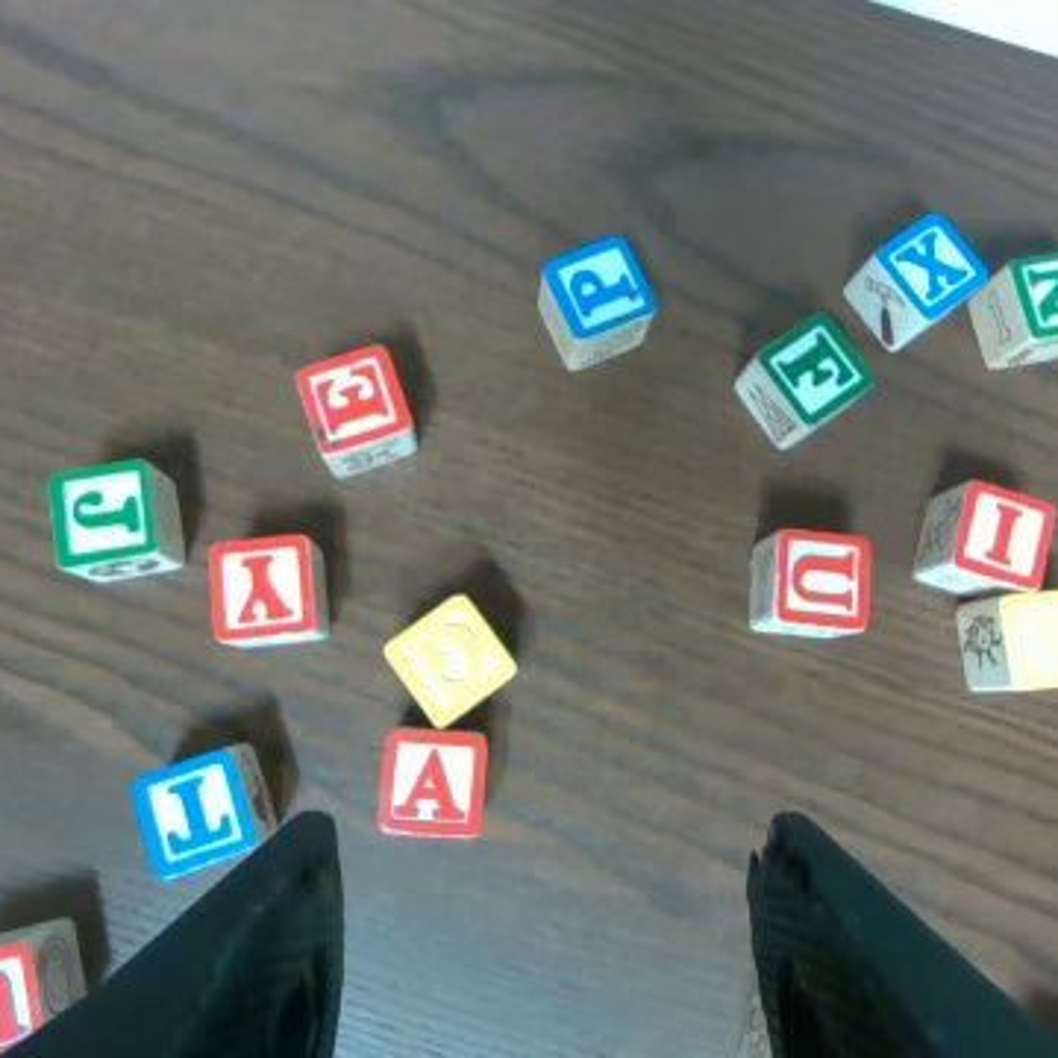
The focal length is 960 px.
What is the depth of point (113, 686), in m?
0.308
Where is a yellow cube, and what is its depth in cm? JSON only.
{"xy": [448, 656], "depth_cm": 28.8}
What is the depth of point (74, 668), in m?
0.308
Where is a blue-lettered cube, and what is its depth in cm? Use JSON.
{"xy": [204, 803], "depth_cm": 27.5}
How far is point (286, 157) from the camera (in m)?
0.345
